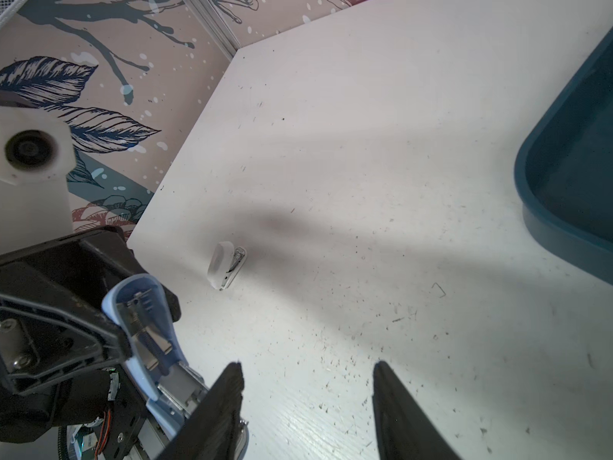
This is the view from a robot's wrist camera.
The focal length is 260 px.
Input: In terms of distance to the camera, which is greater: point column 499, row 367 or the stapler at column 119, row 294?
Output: Point column 499, row 367 is the more distant one.
